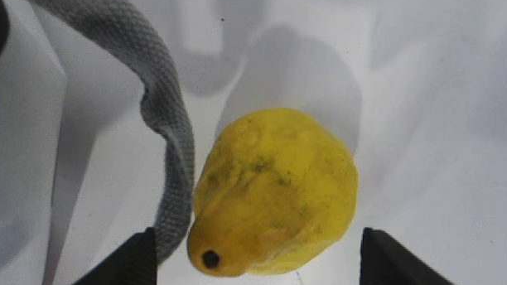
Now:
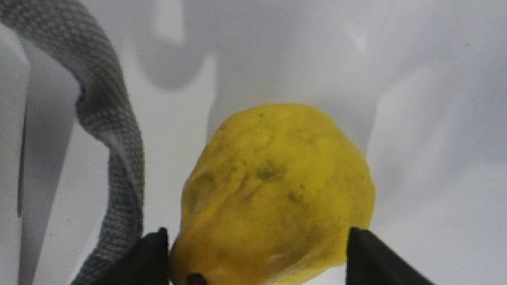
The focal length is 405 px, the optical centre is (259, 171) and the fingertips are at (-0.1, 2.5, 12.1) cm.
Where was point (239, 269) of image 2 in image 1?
[243, 242]
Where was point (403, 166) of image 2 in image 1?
[386, 161]
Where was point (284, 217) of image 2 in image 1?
[277, 198]
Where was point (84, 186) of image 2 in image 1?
[105, 185]
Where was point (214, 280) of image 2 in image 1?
[224, 253]
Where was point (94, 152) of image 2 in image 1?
[116, 154]
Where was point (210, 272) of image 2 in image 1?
[220, 247]
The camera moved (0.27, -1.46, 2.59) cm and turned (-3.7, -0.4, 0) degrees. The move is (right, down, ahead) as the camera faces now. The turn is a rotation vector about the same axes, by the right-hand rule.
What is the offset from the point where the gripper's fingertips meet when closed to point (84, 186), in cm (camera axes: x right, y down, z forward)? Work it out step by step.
Match in image 1: (105, 185)
Lens distortion: small
Without the rotation = (105, 185) rotated by (3.7, 0.4, 0) degrees = (108, 159)
Parallax in y = 159 - 186 = -27 px
Pixels from centre = 159 - 171 = -12 px
Depth = (focal length * move down - pixels from centre * move ahead) / parallax = (405 * (-1.46) - (-12) * 2.59) / (-27) = (-591.3 - (-31.08)) / (-27) = -560.22 / (-27) = 20.7 cm
Right of the camera = (x - centre x) * depth / focal length = (84 - 259) * 20.7 / 405 = -8.9 cm
Down from the camera = (y - centre y) * depth / focal length = (186 - 171) * 20.7 / 405 = 0.8 cm
Offset = (right, down, depth) - fingertips = (-8.9, 0.8, 20.7) - (-0.1, 2.5, 12.1) = (-8.8, -1.7, 8.6) cm
Would the fingertips close on that exact spot? no
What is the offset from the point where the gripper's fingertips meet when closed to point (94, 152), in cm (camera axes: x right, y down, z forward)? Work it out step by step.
Match in image 1: (116, 154)
Lens distortion: small
Without the rotation = (116, 154) rotated by (3.7, 0.4, 0) degrees = (118, 128)
Parallax in x = 118 - 94 = 24 px
Pixels from centre = 118 - 259 = -141 px
Depth = (focal length * move right - pixels from centre * move ahead) / parallax = (405 * 0.27 - (-141) * 2.59) / 24 = (109.35 - (-365.19)) / 24 = 474.54 / 24 = 19.8 cm
Right of the camera = (x - centre x) * depth / focal length = (94 - 259) * 19.8 / 405 = -8.1 cm
Down from the camera = (y - centre y) * depth / focal length = (152 - 171) * 19.8 / 405 = -0.9 cm
Offset = (right, down, depth) - fingertips = (-8.1, -0.9, 19.8) - (-0.1, 2.5, 12.1) = (-8.0, -3.4, 7.7) cm
Would the fingertips close on that exact spot? no
